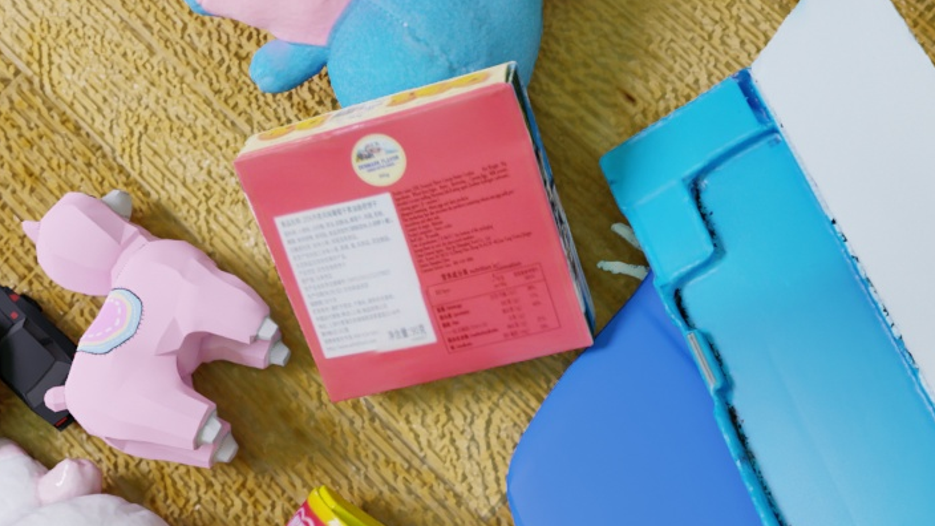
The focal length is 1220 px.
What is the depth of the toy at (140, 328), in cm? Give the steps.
Edge pixels: (62, 197), (285, 363)
Physical size ≈ 14.8 cm
Size in pixels = √((285 − 62)² + (363 − 197)²) = 278 px
Distance from the camera = focal length × physical size / size in pixels = 1220 × 14.8 / 278 = 64.9 cm
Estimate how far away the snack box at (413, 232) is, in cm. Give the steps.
Edge pixels: (280, 280), (558, 197)
Physical size ≈ 14.4 cm
Size in pixels = √((558 − 280)² + (280 − 197)²) = 290 px
Distance from the camera = focal length × physical size / size in pixels = 1220 × 14.4 / 290 = 60.6 cm
